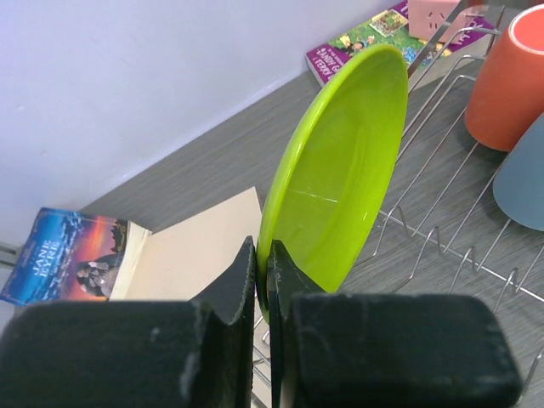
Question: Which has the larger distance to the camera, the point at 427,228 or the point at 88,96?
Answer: point at 88,96

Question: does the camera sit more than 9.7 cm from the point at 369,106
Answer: Yes.

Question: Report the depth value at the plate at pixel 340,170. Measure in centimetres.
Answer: 20.0

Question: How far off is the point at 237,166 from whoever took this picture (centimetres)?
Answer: 46.3

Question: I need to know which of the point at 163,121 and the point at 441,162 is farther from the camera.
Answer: point at 163,121

